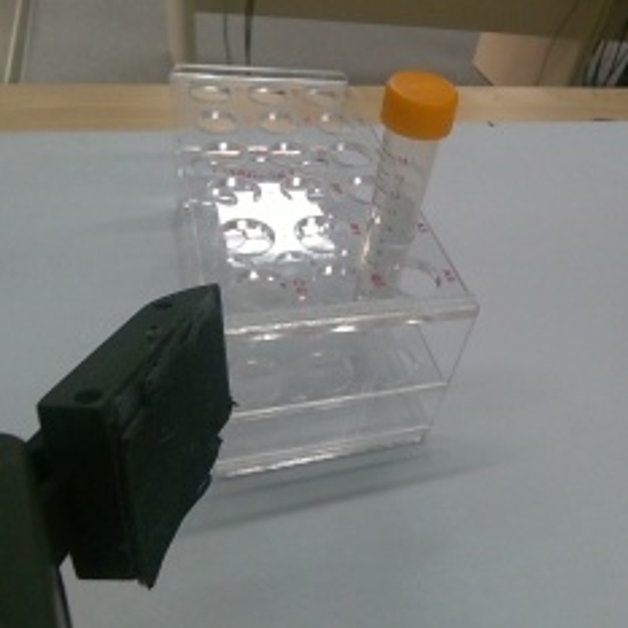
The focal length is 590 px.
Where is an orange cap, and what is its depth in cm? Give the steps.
Location: (421, 98)
Edges: (386, 99), (455, 112)
Span in pixels = sqrt((455 - 386)**2 + (112 - 99)**2) = 70 px
Real span ~ 1.9 cm
Distance = focal length * real span / span in pixels = 590 * 1.9 / 70 = 16.0 cm
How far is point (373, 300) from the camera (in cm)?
17.0
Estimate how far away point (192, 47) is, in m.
1.47
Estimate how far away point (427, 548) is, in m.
0.20
